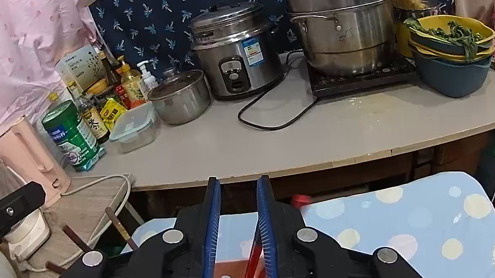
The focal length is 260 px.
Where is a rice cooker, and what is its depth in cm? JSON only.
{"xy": [239, 58], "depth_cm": 70.0}
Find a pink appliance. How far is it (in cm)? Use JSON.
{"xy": [19, 147], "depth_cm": 49.1}
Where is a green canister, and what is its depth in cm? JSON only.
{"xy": [62, 122], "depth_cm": 64.6}
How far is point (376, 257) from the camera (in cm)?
6.3
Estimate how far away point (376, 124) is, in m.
0.49
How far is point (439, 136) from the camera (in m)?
0.39
